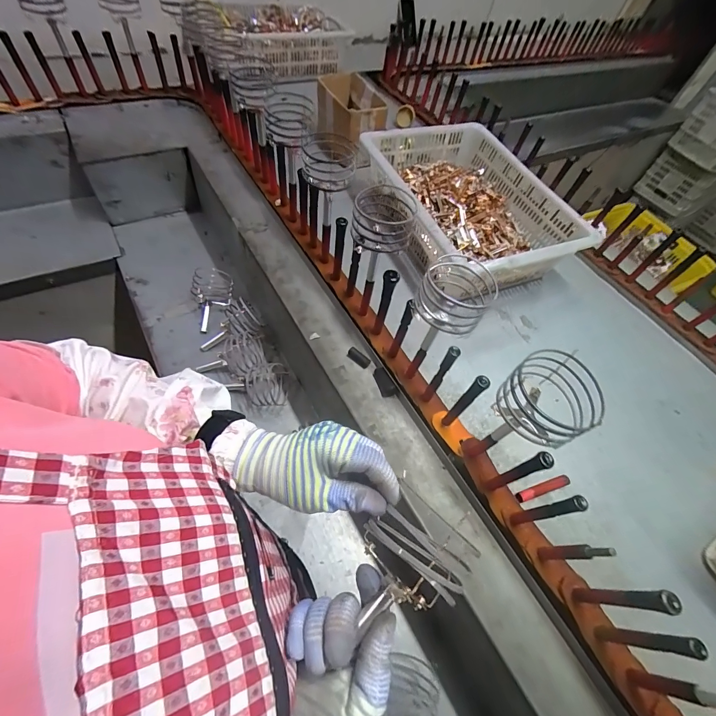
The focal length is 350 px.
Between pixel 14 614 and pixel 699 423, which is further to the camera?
pixel 699 423

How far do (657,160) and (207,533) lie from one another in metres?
2.44

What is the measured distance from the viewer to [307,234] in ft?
2.50

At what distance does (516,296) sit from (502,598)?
0.57 metres

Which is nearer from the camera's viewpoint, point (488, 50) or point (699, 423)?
point (699, 423)

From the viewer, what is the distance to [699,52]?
146.7 centimetres

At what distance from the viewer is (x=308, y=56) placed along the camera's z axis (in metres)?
1.02

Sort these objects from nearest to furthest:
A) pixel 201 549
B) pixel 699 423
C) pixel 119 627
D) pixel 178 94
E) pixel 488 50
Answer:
pixel 119 627 → pixel 201 549 → pixel 699 423 → pixel 178 94 → pixel 488 50

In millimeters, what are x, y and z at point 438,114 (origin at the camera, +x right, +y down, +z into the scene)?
(246, -746, 1063)

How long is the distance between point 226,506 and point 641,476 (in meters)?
0.68

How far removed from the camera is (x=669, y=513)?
565 mm

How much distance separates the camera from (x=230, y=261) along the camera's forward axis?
896mm

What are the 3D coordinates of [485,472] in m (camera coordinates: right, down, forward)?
(0.192, 0.172, 0.520)

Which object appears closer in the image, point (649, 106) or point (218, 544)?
point (218, 544)

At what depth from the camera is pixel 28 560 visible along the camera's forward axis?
16.1 cm

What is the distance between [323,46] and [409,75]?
276mm

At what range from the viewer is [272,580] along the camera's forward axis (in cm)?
29.0

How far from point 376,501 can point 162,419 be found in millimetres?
206

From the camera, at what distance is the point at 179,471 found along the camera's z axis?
0.839 ft

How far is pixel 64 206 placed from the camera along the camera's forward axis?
893mm

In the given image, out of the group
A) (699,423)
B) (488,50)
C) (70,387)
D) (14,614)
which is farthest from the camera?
(488,50)

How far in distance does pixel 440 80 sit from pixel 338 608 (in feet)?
4.15

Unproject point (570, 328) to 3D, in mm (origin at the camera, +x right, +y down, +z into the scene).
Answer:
(459, -65, 749)
